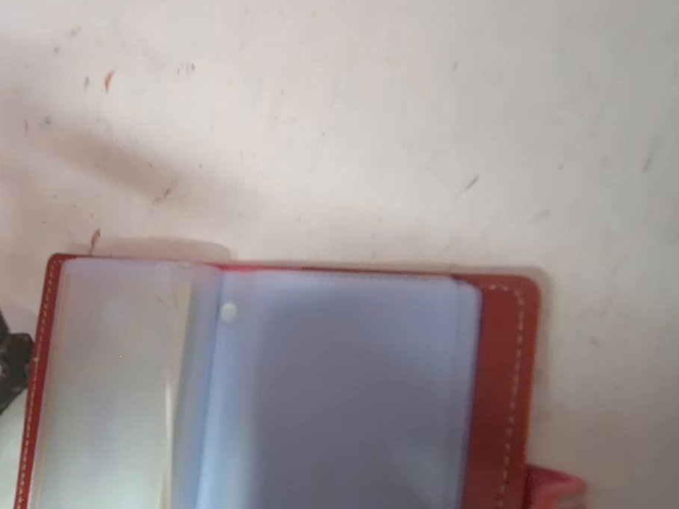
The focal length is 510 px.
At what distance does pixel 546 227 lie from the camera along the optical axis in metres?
0.15

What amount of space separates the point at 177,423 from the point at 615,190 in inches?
4.84

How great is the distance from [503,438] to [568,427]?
0.044ft

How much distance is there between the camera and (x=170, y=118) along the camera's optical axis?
0.18m

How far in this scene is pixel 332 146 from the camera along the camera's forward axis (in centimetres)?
16.4

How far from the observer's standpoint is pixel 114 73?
0.19 metres

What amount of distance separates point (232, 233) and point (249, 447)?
64 millimetres

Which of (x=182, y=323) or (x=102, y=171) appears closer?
(x=182, y=323)

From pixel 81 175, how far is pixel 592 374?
17.3cm

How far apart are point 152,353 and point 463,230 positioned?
0.10m

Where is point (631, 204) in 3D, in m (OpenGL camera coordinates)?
(0.060, 0.009, -0.144)

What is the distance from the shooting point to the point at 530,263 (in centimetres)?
14.5

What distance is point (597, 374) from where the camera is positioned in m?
0.14

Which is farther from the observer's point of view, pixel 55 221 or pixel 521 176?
pixel 55 221

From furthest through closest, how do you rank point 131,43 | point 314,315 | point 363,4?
point 131,43
point 363,4
point 314,315

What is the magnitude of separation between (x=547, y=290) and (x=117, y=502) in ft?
0.44

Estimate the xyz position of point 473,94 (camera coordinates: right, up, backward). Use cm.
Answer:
(3.1, 3.9, -15.7)

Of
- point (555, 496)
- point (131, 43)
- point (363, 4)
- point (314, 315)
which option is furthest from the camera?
point (131, 43)

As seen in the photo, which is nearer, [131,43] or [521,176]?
[521,176]

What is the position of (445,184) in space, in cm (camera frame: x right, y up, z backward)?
(2.5, 1.7, -15.4)

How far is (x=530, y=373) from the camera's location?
137 mm

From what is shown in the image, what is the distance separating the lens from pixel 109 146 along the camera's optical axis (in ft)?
0.61

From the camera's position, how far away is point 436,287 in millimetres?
146
